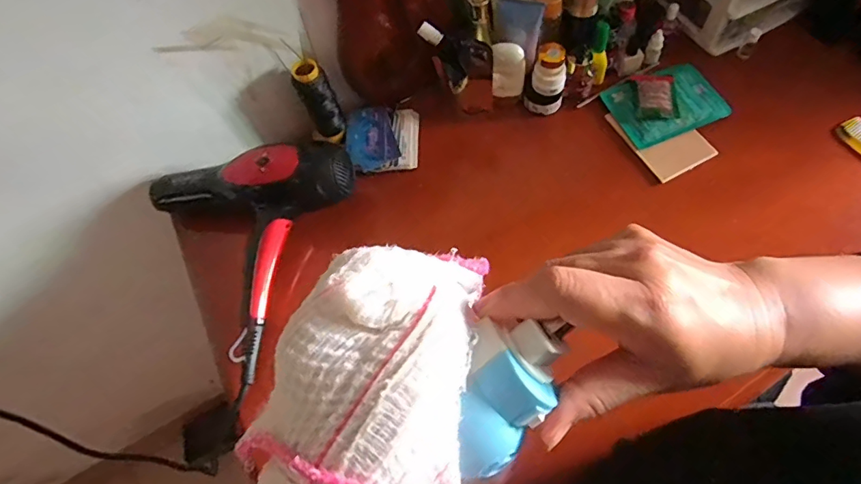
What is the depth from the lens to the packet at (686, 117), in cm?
65.7
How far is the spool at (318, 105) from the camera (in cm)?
61.0
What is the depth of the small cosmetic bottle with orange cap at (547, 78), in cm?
63.5
